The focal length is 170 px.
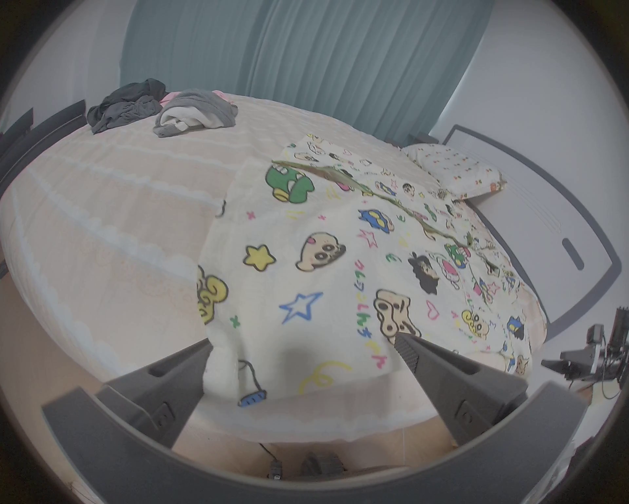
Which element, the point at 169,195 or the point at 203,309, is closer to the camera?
the point at 203,309

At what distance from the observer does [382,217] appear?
0.205 m

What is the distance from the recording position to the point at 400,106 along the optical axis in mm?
1134

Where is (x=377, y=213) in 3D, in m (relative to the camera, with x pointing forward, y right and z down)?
(0.205, 0.081, -0.050)

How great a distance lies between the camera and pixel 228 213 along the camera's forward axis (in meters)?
0.129

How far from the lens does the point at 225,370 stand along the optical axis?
0.065m

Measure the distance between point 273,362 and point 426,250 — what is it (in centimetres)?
22.3

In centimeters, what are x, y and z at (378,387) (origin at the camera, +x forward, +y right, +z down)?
(9.1, 4.4, 9.1)

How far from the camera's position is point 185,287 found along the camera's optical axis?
3.58 inches

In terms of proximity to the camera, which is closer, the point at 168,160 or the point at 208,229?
the point at 208,229

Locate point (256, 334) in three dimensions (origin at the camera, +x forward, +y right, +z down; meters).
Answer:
(0.088, -0.032, 0.046)

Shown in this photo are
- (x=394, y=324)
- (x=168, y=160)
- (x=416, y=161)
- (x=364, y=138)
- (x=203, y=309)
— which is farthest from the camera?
(x=416, y=161)

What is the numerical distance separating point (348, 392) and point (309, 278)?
0.080 meters

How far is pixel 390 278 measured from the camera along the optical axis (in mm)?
143

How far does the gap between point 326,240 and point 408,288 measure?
0.292 feet

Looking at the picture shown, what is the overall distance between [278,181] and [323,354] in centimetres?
14.2

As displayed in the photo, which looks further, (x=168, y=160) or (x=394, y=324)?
(x=168, y=160)

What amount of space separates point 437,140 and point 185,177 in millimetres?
1736

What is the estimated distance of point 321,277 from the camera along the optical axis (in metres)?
0.121

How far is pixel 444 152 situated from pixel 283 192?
1320 millimetres

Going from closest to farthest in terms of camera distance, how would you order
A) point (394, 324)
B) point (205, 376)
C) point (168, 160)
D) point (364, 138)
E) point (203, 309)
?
point (205, 376)
point (203, 309)
point (394, 324)
point (168, 160)
point (364, 138)

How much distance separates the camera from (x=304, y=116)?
2.516ft

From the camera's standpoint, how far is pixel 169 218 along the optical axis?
11.7cm
